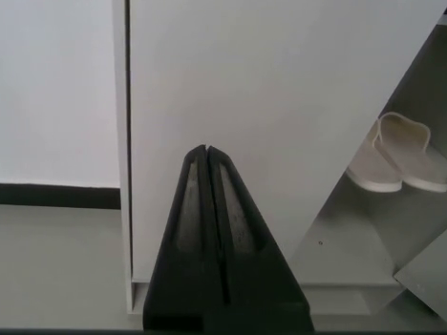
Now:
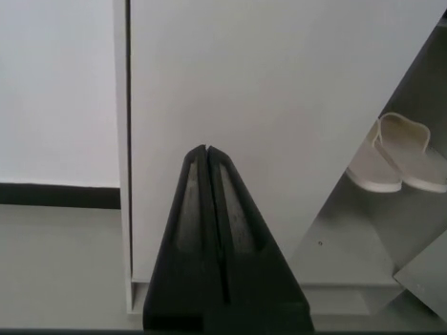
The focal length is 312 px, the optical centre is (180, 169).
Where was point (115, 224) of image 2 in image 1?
[115, 224]
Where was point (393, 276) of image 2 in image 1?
[394, 276]
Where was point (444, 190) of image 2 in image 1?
[444, 189]
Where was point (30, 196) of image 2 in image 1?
[29, 196]
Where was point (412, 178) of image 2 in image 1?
[411, 178]
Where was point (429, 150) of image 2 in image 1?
[429, 149]
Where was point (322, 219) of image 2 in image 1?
[322, 218]
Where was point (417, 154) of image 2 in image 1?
[417, 153]
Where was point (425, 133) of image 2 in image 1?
[425, 132]
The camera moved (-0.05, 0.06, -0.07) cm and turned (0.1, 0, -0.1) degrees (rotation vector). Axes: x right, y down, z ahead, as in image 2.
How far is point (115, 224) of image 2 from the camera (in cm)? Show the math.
Match in image 1: (115, 224)
Lens distortion: small
With the camera's turn undone = (115, 224) rotated by (-0.1, 0, 0.1) degrees = (115, 224)
Disparity in x = 115 − 115 = 0 px, too small to triangulate
Estimated depth ≈ 83.8 cm
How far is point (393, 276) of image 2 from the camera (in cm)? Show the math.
Match in image 1: (394, 276)
Lens distortion: too large to triangulate
Estimated depth ≈ 63.5 cm
